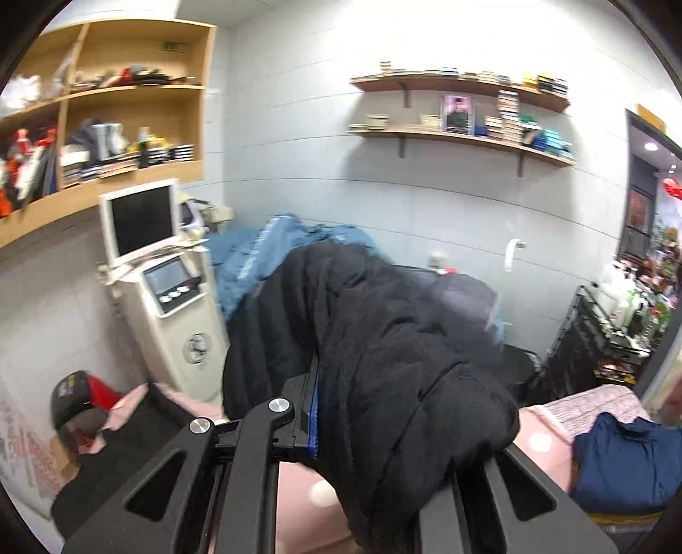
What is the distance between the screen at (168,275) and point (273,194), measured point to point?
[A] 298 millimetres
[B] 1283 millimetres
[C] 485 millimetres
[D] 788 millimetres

[B] 1283 millimetres

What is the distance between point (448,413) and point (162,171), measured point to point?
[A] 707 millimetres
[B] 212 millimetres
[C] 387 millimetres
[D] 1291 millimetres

[D] 1291 millimetres

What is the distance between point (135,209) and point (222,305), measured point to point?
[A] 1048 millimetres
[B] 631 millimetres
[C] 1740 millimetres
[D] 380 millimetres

[B] 631 millimetres

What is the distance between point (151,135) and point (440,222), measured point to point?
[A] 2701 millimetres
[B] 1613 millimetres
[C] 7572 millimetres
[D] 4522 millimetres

[B] 1613 millimetres

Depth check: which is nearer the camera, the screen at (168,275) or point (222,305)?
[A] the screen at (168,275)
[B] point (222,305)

[A] the screen at (168,275)

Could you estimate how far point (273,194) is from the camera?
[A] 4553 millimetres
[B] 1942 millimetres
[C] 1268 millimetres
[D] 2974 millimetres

[B] 1942 millimetres

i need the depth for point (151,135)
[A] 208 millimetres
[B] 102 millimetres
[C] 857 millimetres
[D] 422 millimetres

[C] 857 millimetres

